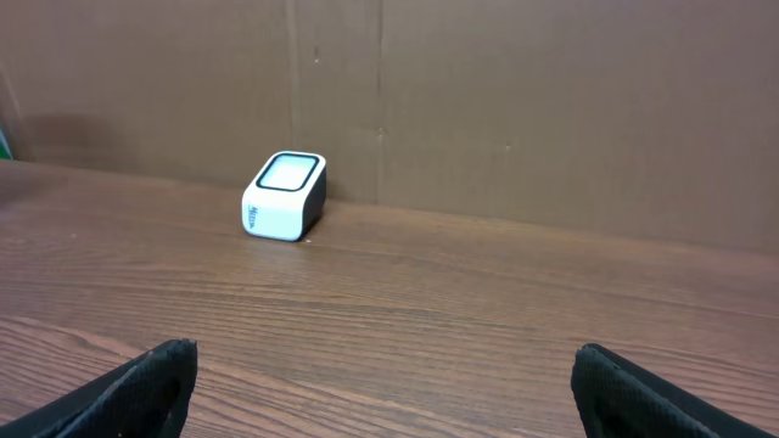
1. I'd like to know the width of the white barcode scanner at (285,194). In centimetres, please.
11.0 centimeters
